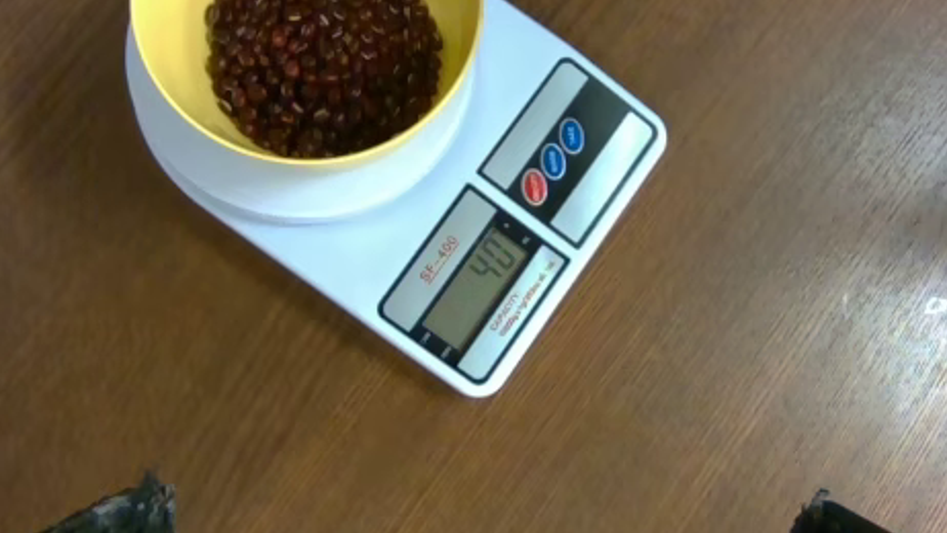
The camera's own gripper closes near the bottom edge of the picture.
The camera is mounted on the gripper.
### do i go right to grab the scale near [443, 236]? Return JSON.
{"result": false}

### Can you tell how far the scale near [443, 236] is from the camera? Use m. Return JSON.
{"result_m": 0.283}

